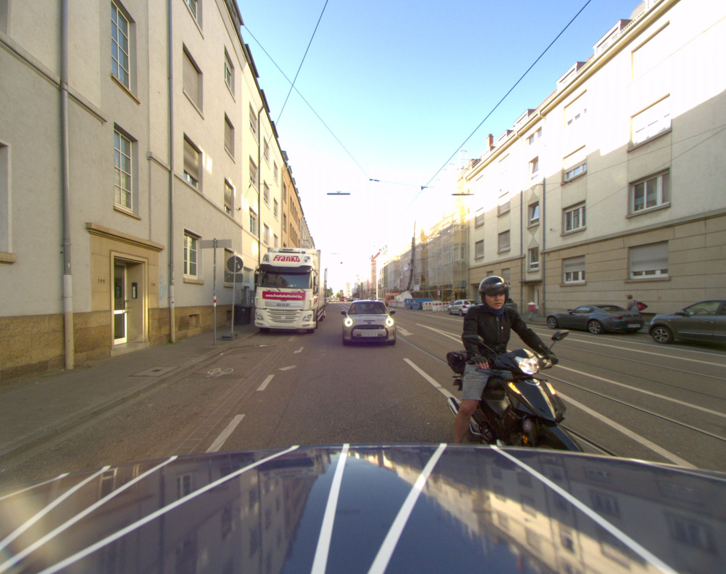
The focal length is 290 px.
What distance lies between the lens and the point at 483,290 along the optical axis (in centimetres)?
2907

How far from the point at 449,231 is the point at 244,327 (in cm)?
2550

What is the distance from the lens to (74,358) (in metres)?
5.37

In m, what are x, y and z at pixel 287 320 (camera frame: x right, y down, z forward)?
(-3.07, 1.33, 11.23)

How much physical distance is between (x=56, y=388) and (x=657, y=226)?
21290 millimetres

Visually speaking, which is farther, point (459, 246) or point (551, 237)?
point (459, 246)

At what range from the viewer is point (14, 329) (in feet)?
14.2

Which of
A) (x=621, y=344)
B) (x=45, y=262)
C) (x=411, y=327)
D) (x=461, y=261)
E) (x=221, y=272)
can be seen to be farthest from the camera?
(x=461, y=261)

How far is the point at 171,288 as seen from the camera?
878 cm

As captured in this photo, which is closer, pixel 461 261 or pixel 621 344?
pixel 621 344

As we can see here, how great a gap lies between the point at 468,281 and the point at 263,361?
28.4m

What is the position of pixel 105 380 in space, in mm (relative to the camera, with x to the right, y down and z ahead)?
(-4887, 1776, 5059)

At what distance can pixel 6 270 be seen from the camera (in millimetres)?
4228

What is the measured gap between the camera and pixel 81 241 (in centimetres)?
569

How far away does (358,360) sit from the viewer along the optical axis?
7489mm

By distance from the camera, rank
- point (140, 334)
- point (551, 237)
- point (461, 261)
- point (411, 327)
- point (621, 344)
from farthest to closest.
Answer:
point (461, 261)
point (551, 237)
point (411, 327)
point (621, 344)
point (140, 334)

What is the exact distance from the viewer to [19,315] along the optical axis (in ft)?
14.6

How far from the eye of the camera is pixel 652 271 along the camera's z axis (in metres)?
14.3

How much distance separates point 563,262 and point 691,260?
21.9 feet

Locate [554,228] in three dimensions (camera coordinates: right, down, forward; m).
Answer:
(12.73, -3.86, 20.29)

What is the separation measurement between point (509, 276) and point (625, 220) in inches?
399

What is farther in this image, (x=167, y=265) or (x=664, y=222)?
(x=664, y=222)

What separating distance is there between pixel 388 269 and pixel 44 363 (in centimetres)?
6429
